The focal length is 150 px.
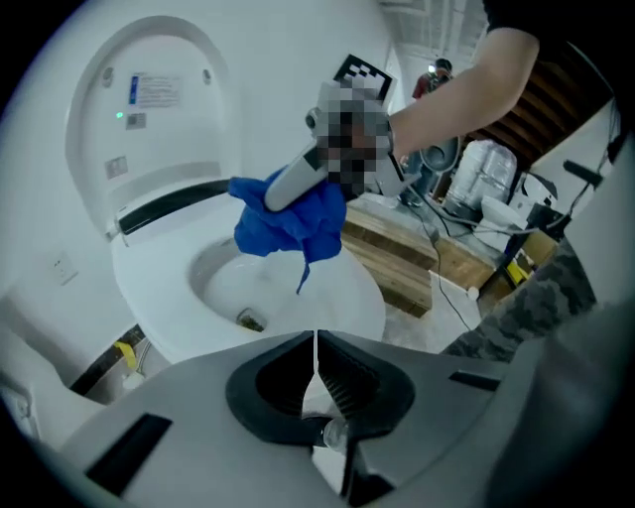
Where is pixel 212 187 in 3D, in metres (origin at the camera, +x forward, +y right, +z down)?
(0.331, -0.273, -0.179)

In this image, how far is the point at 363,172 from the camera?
0.455 ft

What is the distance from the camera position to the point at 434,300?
0.780 metres

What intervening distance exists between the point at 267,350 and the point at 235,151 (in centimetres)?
56.0

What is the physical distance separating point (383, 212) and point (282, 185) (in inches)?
50.04

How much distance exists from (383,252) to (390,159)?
896mm

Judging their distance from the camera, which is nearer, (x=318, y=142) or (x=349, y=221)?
(x=318, y=142)

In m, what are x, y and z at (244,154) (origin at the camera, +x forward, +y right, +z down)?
(0.572, -0.327, -0.458)

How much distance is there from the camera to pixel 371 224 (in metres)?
1.037

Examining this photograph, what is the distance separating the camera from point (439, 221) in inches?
44.32

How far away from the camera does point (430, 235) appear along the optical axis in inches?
39.71

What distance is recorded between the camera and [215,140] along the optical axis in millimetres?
359

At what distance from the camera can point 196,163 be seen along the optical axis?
0.310 metres

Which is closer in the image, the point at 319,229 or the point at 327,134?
the point at 327,134

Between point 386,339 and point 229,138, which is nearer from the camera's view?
point 229,138

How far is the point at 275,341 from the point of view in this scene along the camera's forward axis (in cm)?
8.5

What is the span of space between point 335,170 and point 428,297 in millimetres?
835

